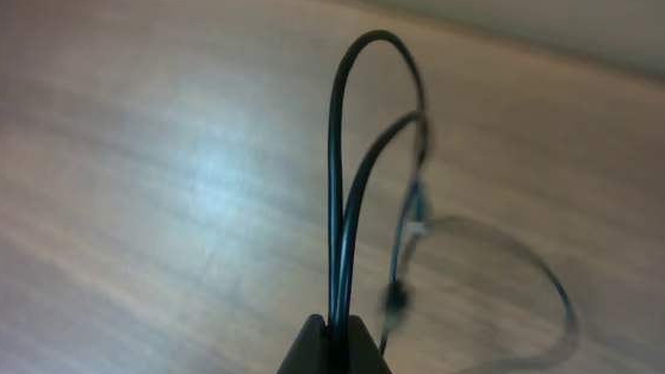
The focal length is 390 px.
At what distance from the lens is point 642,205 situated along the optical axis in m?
0.317

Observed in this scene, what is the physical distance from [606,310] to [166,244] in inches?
15.57

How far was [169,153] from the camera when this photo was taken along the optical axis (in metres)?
0.410

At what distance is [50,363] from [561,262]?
485mm

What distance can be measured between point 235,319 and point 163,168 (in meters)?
0.175

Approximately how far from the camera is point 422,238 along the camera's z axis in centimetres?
34.3

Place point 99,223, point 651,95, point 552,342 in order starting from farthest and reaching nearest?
point 99,223 → point 651,95 → point 552,342

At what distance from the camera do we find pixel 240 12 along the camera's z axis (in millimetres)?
439

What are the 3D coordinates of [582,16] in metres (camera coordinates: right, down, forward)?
(0.213, -0.146, 0.327)

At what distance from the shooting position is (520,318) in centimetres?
31.3

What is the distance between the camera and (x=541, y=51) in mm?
365

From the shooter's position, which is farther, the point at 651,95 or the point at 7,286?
the point at 7,286

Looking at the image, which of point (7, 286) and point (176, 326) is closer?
point (176, 326)

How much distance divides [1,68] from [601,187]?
68.0 cm

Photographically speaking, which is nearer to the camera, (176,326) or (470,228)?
(470,228)

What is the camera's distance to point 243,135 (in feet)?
1.312

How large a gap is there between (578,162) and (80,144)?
0.509 metres

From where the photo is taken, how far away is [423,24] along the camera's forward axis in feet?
1.294

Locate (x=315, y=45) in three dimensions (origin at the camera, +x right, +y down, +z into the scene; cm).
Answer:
(-1.8, -14.9, 41.1)

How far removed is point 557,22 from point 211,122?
34.5 cm

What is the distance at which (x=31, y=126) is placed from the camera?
45.3 centimetres

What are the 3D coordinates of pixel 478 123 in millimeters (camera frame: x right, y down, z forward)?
(136, -59, 359)

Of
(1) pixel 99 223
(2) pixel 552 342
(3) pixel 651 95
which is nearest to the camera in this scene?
(2) pixel 552 342
